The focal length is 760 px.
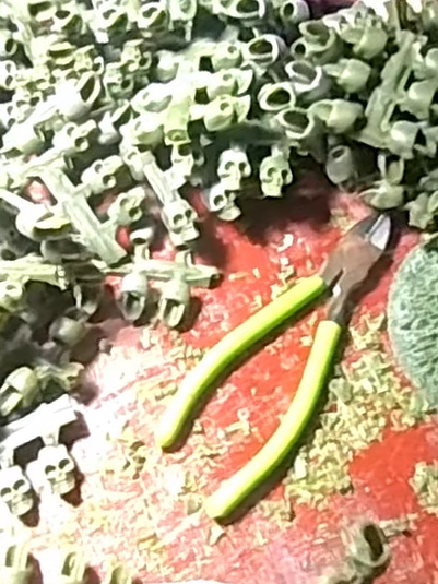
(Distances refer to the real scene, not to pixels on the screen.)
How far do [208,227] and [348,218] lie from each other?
7.0 centimetres

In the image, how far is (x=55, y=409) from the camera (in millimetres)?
317

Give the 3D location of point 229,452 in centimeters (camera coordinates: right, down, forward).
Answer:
(0.4, 7.0, 33.2)

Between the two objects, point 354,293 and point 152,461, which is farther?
point 354,293

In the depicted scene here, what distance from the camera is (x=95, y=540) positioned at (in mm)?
310

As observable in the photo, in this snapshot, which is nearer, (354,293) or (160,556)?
(160,556)

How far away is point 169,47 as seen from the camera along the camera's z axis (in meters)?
0.35

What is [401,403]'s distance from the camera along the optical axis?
1.148 feet

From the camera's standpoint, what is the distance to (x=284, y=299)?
1.184 ft

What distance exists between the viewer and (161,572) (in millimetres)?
309

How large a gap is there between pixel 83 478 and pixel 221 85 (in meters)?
0.18

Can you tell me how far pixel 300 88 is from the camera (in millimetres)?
335

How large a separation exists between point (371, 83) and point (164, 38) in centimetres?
9.6

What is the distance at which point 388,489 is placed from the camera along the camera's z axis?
33.5 centimetres

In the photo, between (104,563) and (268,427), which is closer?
(104,563)

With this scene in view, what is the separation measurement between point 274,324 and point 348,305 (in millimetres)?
38

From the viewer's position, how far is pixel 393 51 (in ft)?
1.17

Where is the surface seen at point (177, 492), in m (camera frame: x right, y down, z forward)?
(-0.018, 0.085, 0.322)

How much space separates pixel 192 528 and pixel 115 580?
0.134 feet

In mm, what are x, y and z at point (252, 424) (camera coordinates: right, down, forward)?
(14, 58, 339)

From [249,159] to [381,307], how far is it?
0.09 meters
